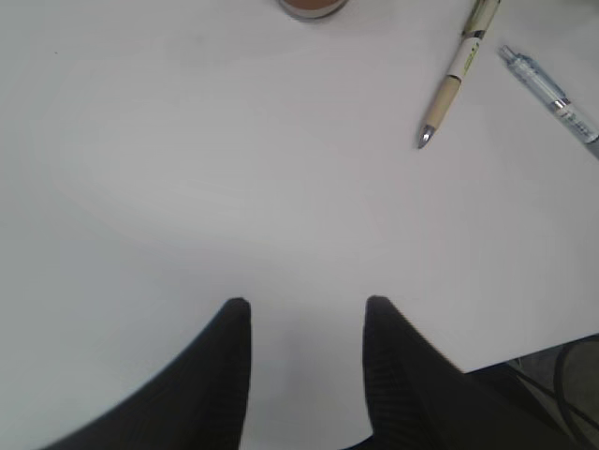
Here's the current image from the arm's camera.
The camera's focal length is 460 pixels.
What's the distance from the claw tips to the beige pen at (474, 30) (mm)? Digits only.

290

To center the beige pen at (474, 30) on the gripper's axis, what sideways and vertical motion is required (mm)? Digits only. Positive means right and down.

[121, -73]

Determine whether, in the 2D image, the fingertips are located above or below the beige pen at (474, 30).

below

